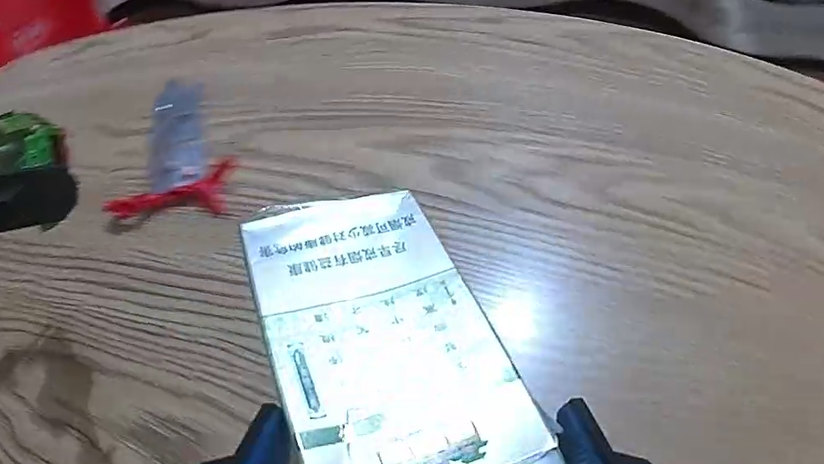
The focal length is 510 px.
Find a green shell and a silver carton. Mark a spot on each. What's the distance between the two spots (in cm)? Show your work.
Green shell: at (26, 140), depth ~ 13.9 cm
Silver carton: at (387, 366), depth ~ 12.4 cm
Offset in the image plane ~ 15.4 cm
Depth offset = 13.9 - 12.4 = 1.5 cm
Distance = sqrt(offset in the image plane**2 + depth offset**2) = sqrt(15.4**2 + 1.5**2) = 15.5 cm
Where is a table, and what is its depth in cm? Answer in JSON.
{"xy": [713, 239], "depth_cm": 22.9}
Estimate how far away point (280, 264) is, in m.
0.143
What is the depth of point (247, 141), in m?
0.291
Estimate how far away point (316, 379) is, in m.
0.119
